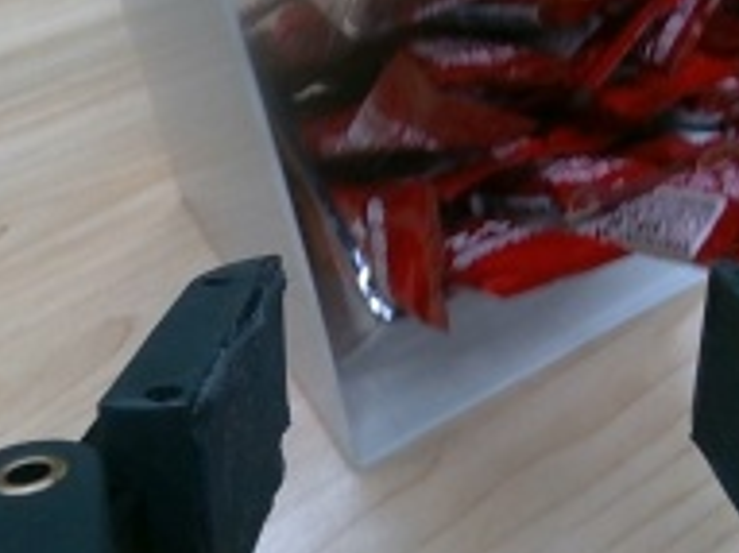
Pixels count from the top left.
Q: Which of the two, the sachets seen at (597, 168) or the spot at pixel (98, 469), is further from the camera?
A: Farther: the sachets seen at (597, 168)
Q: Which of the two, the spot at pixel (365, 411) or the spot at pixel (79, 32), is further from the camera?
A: Farther: the spot at pixel (79, 32)
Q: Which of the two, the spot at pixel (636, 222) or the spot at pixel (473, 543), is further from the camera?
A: Farther: the spot at pixel (473, 543)
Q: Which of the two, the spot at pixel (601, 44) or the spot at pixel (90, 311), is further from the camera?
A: Farther: the spot at pixel (90, 311)
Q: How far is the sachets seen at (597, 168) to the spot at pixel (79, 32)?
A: The distance is about 11.0 in.
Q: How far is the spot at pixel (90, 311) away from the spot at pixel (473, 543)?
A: Somewhere around 5.4 in.
